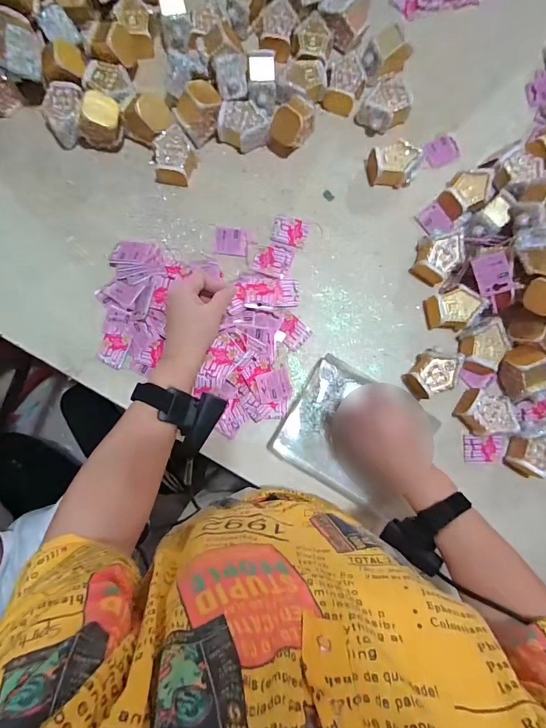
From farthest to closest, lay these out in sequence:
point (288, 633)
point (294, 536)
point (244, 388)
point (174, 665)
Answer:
point (244, 388)
point (294, 536)
point (288, 633)
point (174, 665)

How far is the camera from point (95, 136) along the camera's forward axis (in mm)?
602

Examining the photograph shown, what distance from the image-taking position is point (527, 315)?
0.588 m

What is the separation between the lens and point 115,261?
618mm

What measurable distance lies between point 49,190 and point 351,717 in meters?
0.763

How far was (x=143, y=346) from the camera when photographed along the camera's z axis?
1.976 feet

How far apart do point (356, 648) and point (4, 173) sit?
79.9 centimetres

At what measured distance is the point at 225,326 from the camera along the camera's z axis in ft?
1.963

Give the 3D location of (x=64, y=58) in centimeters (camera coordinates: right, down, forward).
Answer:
(-31.9, -46.8, 58.7)

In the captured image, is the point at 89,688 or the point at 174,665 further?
the point at 174,665

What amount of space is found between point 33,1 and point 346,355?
0.728 meters

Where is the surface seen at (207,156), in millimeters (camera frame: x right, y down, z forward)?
(-111, -350, 646)

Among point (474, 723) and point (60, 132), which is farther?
point (60, 132)

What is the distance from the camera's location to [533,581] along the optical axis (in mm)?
390

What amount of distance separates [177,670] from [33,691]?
0.225 feet

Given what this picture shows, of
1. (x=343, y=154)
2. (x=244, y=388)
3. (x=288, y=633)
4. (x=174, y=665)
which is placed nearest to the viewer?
(x=174, y=665)

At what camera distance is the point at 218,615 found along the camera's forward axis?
24.2cm

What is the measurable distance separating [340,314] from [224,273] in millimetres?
204

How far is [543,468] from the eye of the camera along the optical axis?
584 mm

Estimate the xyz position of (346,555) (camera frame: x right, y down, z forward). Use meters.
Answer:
(0.062, 0.162, 0.324)

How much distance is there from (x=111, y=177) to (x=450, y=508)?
702 millimetres

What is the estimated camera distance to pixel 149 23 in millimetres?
634

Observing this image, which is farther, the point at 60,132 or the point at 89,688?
the point at 60,132
